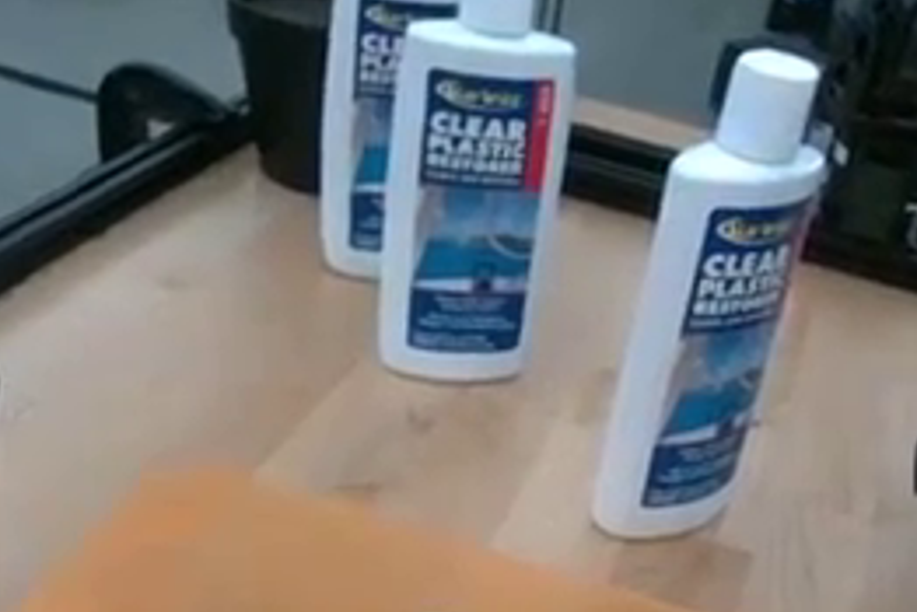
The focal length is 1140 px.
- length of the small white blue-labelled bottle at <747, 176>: 7in
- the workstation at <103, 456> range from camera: 17in
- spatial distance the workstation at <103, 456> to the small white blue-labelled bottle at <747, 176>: 10in
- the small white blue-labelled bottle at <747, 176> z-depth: 14in
